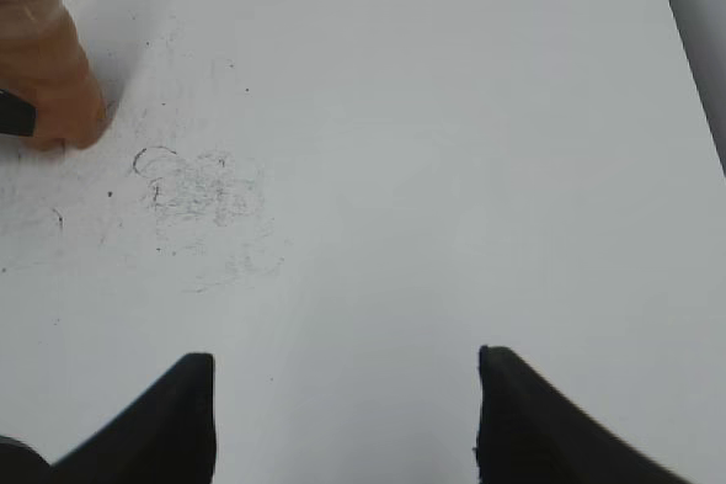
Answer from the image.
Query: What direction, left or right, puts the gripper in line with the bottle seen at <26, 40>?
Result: Left.
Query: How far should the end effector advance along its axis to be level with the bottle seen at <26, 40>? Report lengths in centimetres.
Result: 26.5 cm.
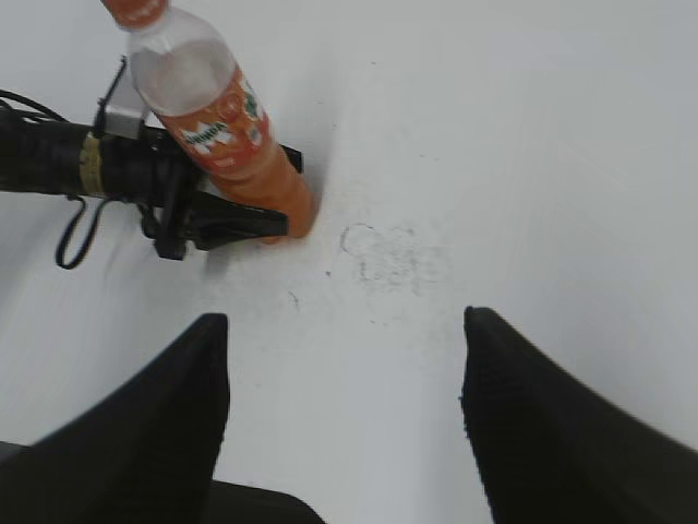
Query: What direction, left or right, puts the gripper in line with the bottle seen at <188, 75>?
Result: Left.
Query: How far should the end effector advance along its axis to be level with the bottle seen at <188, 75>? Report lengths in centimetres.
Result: 21.1 cm.
